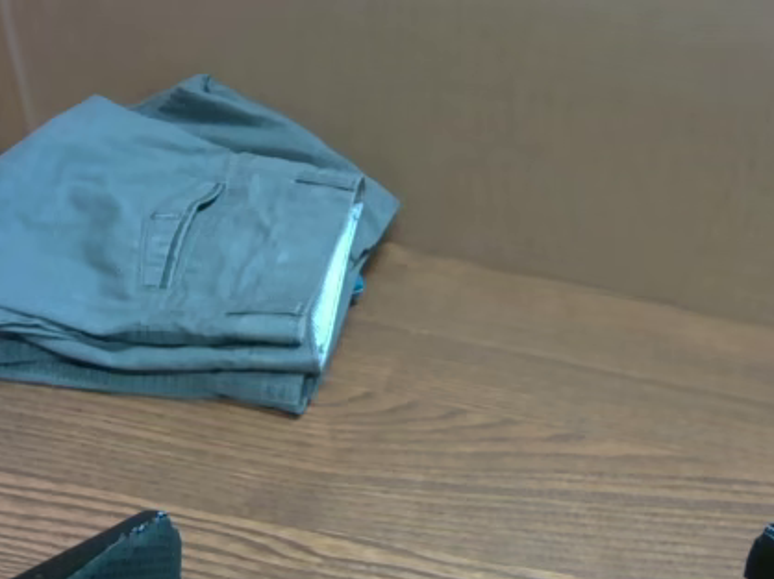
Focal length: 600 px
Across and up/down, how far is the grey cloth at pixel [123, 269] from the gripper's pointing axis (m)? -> left by 0.21 m, down by 0.05 m
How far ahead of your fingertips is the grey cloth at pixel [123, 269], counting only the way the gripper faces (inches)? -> around 11 in
